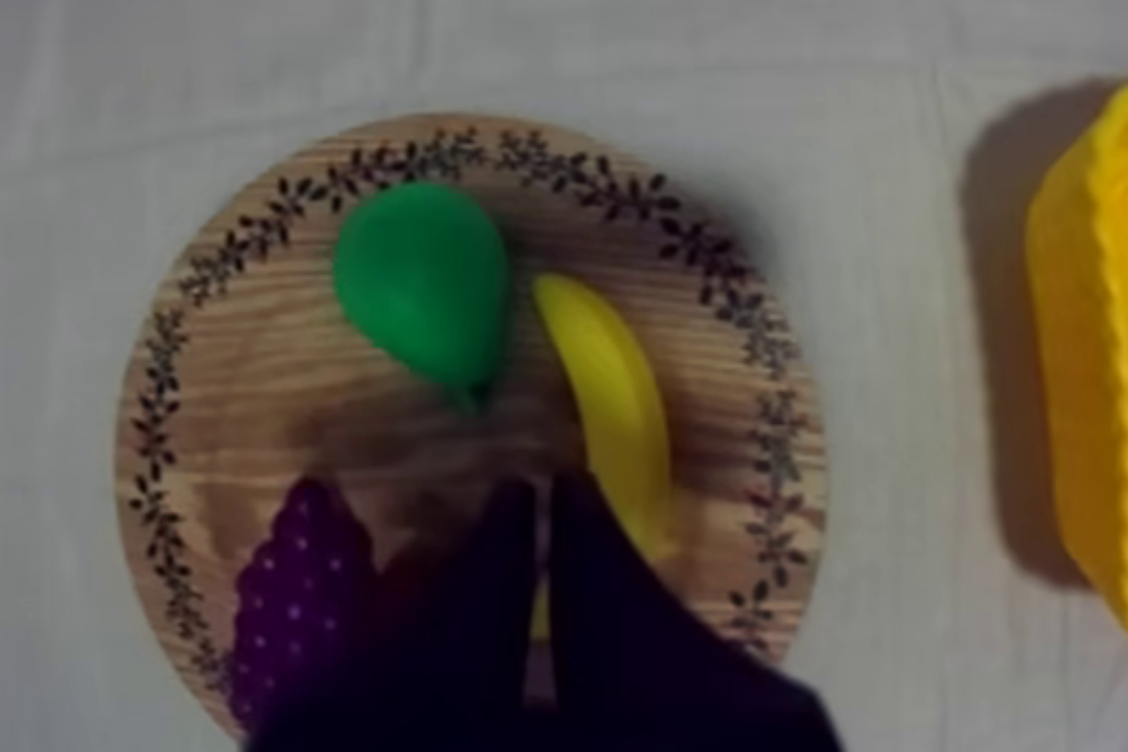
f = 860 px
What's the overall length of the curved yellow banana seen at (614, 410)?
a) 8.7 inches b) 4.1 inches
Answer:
b)
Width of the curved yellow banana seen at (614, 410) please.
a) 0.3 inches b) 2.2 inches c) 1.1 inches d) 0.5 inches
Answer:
c)
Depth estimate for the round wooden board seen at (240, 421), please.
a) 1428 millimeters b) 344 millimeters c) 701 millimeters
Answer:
b)
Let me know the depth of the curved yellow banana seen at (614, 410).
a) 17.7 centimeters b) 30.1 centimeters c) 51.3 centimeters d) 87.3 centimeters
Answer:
b)
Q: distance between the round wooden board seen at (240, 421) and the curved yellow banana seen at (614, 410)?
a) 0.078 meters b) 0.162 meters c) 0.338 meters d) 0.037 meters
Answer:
b)
